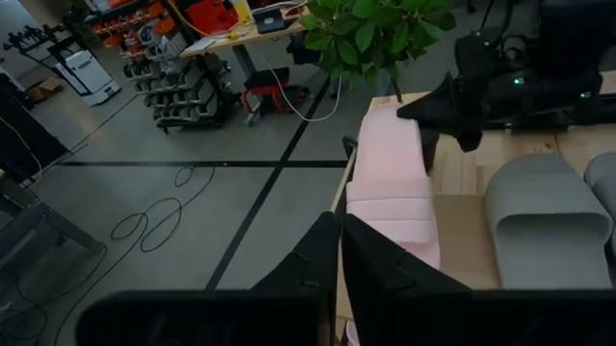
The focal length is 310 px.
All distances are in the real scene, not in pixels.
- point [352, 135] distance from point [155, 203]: 1.7 meters
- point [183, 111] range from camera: 3.3 meters
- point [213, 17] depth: 2.7 meters
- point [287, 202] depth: 2.1 meters
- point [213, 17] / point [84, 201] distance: 2.2 meters
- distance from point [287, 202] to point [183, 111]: 1.9 meters
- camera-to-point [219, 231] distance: 2.1 meters
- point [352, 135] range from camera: 2.4 meters
